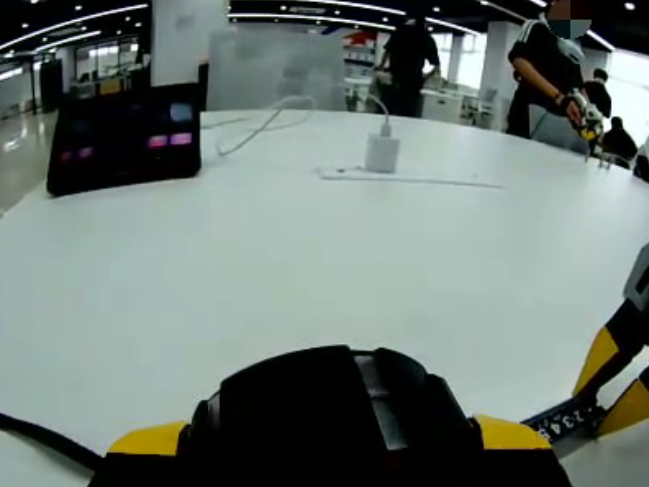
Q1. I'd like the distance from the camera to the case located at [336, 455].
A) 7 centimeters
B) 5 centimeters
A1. A

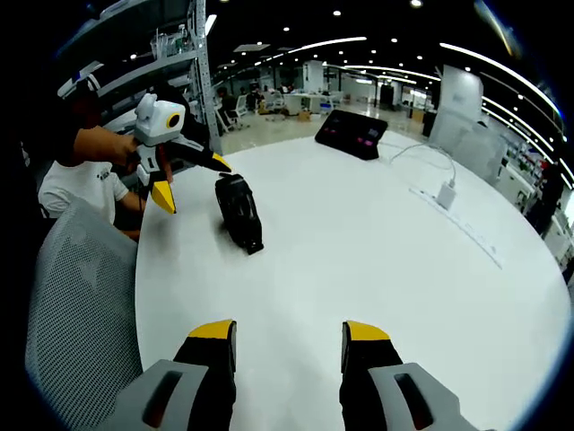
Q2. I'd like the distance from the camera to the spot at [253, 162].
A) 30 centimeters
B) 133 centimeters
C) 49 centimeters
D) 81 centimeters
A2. C

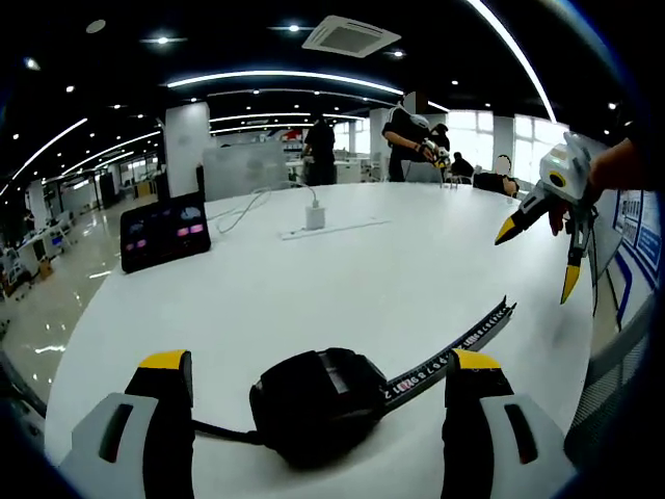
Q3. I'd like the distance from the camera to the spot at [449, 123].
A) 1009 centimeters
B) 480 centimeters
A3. B

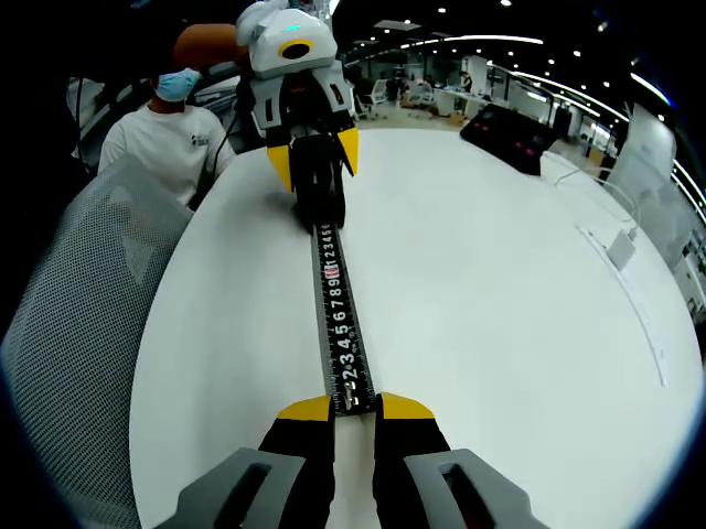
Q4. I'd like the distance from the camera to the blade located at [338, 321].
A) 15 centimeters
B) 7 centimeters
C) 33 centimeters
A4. A

